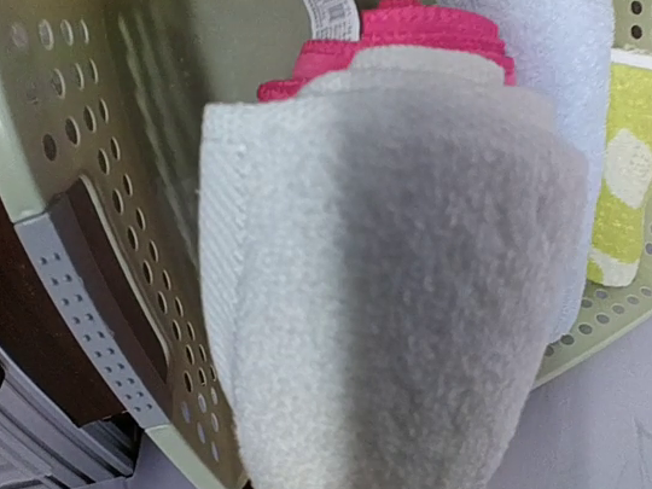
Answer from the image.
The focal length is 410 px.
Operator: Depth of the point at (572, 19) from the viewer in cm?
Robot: 10.9
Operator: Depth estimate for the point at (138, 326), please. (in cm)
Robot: 11.8
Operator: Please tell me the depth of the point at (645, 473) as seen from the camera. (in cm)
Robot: 15.8
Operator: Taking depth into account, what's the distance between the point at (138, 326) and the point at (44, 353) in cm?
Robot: 12.7
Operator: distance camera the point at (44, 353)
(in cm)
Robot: 18.8
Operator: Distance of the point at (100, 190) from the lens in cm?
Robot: 11.1
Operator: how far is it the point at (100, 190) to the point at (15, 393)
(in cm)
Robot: 18.8
